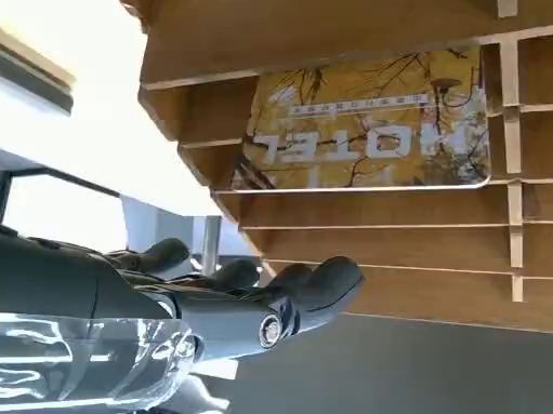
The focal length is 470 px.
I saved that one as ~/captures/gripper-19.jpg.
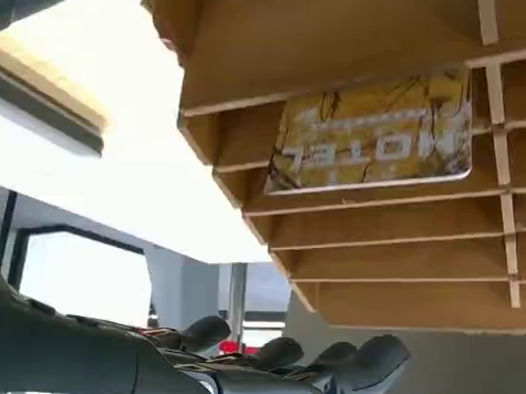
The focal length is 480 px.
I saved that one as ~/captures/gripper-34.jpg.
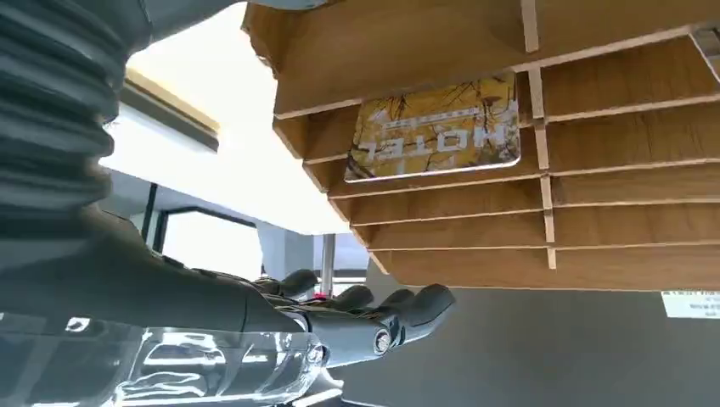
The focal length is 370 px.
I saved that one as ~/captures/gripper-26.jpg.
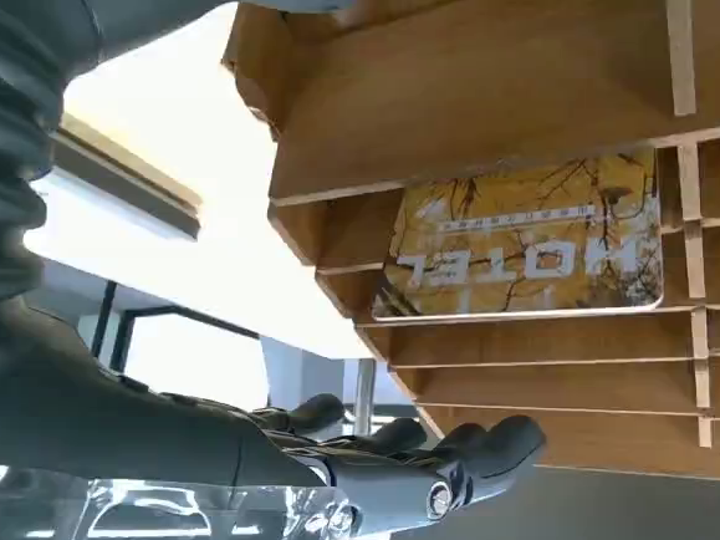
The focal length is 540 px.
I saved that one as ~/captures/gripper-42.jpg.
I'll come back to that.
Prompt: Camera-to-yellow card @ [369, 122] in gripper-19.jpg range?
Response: 0.100 m

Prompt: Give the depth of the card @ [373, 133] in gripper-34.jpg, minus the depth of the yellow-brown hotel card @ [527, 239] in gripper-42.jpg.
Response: 0.024 m

